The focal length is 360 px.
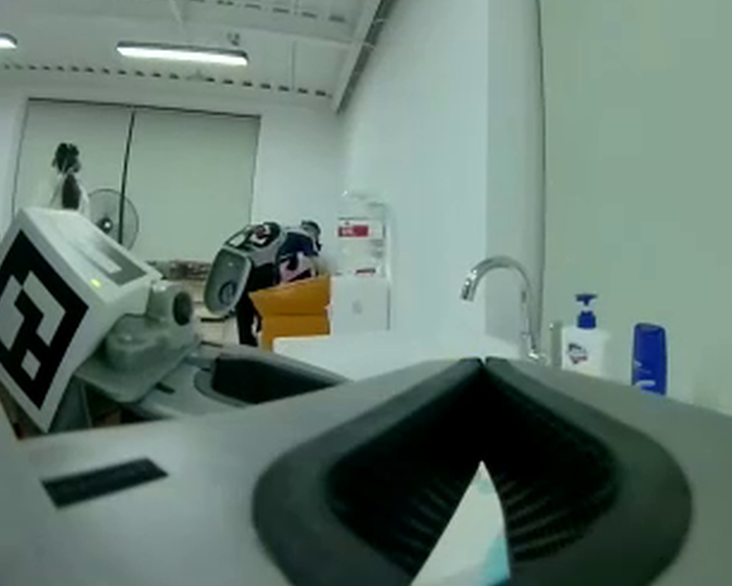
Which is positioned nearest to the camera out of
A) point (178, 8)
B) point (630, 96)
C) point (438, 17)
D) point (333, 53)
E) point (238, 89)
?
point (630, 96)

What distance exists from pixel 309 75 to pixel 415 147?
2.899m

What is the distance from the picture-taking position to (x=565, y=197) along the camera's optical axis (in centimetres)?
78.5

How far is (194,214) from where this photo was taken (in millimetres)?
4281

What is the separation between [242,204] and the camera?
4352 mm

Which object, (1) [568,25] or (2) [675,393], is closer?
(2) [675,393]

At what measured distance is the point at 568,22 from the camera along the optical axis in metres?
0.664

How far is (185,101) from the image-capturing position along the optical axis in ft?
12.969

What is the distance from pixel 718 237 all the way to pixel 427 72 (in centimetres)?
126.0

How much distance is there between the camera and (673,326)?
0.530 metres

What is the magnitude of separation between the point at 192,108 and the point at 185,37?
4.339ft

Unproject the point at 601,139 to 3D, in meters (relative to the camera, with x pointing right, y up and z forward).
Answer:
(0.515, 0.326, 0.634)

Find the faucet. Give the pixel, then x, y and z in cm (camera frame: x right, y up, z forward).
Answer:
(496, 261), at (22.4, 4.8, 60.8)

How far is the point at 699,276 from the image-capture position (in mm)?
460

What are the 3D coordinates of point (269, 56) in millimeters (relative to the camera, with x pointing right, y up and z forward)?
(-1116, 2245, 3225)

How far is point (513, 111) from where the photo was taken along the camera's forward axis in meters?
0.828

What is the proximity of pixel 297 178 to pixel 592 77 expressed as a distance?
3989 millimetres

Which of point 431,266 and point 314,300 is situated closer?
point 431,266
